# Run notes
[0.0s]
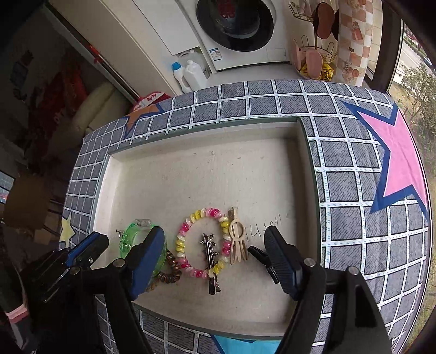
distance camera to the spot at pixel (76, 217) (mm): 291
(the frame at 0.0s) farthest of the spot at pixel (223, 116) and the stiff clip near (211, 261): spot at pixel (223, 116)
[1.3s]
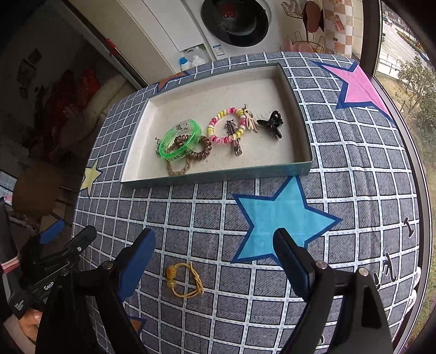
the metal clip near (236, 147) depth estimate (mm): 223
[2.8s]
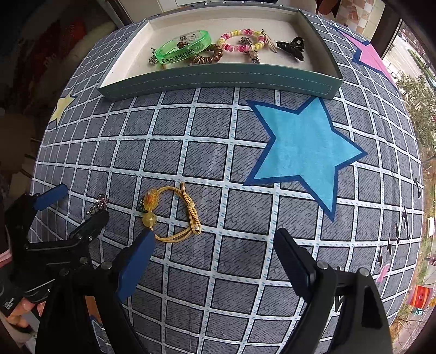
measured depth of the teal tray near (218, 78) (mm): 145
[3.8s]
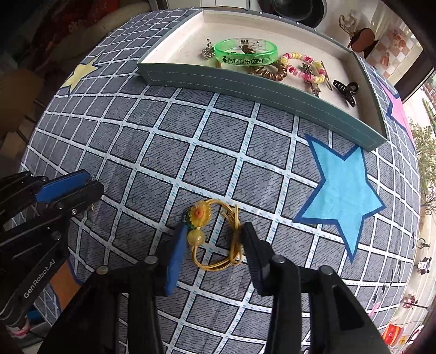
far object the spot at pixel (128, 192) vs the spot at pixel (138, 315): spot at pixel (128, 192)
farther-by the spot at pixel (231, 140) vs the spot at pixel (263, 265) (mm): 73
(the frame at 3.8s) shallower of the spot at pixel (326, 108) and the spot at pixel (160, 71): spot at pixel (326, 108)
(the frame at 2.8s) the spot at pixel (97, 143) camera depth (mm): 179
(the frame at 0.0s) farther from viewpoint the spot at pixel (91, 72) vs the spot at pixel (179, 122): spot at pixel (91, 72)
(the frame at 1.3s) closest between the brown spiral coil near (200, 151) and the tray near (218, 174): tray
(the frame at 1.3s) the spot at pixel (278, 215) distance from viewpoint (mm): 186
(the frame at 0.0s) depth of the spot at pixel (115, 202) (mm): 245
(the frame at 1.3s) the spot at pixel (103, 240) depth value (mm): 281
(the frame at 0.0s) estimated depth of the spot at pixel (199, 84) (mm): 1062
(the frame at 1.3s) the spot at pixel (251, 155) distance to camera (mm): 221
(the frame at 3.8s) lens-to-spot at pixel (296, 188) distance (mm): 132
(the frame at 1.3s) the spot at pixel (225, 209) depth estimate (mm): 214
